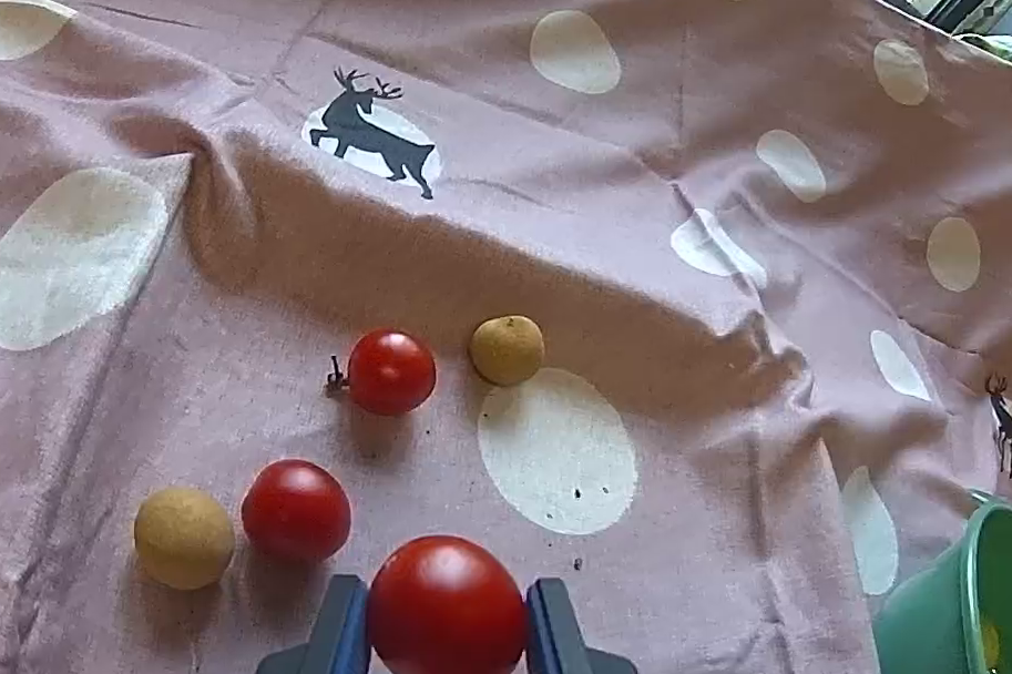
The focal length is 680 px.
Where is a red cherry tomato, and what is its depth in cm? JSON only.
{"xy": [443, 611], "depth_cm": 10.9}
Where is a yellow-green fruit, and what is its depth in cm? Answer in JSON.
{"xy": [179, 526], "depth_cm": 15.6}
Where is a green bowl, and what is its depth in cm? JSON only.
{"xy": [1010, 611], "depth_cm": 26.6}
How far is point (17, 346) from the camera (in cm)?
16.1
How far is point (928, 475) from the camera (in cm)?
36.3
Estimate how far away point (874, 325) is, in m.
0.433
